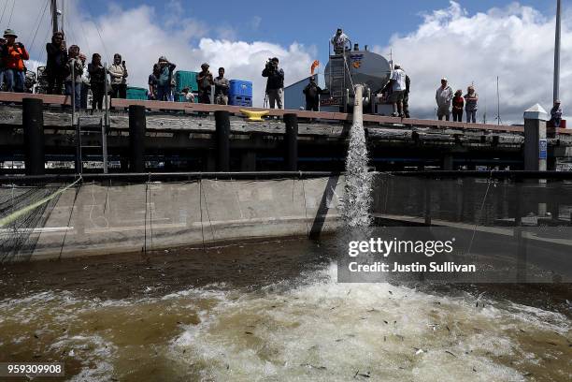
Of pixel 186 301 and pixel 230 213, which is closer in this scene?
pixel 186 301

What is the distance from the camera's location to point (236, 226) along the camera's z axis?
35.5 ft

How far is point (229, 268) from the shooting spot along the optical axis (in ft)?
28.2

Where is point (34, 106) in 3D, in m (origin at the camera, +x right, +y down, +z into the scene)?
(-5.57, -1.87, 9.39)

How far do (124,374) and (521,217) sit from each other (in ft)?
19.6

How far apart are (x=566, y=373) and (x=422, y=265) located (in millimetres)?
3822

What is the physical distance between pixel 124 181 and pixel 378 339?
6819mm

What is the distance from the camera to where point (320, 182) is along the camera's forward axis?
11.9m

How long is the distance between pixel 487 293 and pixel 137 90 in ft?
47.8

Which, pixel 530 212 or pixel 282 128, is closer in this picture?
pixel 530 212

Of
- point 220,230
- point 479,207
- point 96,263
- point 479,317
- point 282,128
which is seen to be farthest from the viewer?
point 282,128

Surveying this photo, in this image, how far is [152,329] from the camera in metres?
5.55

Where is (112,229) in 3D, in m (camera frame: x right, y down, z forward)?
(-3.86, 0.86, 9.45)

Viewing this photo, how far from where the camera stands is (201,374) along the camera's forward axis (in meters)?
4.35

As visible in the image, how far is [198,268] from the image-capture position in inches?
337

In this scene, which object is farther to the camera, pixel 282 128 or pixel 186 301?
pixel 282 128

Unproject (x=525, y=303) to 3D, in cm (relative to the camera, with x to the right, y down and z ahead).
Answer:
(355, 167, 629)

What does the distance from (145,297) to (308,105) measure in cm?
1154

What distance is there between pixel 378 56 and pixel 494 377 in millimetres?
16856

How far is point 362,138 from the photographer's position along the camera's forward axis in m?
14.2

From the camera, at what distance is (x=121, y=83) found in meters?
12.6

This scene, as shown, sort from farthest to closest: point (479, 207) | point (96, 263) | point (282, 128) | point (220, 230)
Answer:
point (282, 128) > point (220, 230) > point (96, 263) > point (479, 207)

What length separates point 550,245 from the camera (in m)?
6.41
